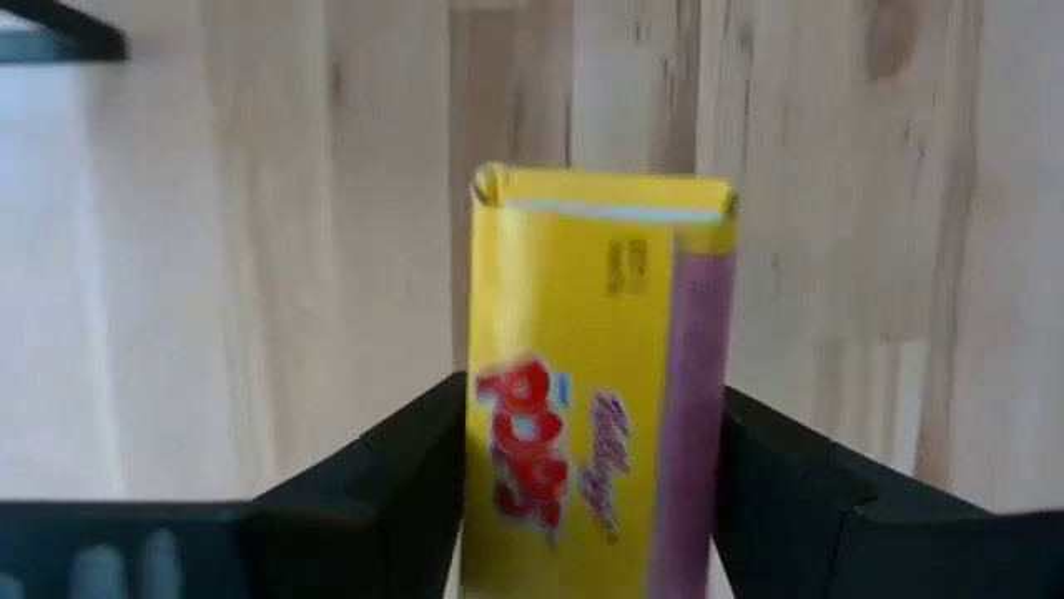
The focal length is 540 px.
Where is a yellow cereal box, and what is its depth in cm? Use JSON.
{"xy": [604, 260], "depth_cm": 7.1}
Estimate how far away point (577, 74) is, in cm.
18.9
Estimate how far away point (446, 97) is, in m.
0.191
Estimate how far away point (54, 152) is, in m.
0.197
